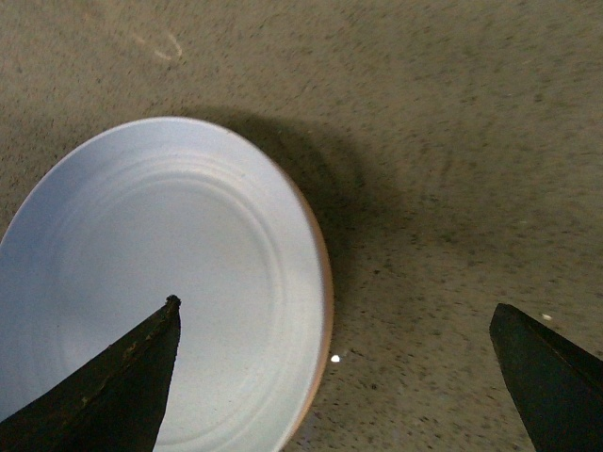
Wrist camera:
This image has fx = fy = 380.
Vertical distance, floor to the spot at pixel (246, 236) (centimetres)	1.7
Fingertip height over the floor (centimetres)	11.8
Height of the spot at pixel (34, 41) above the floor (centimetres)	0.0
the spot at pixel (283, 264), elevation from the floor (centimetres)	2.1
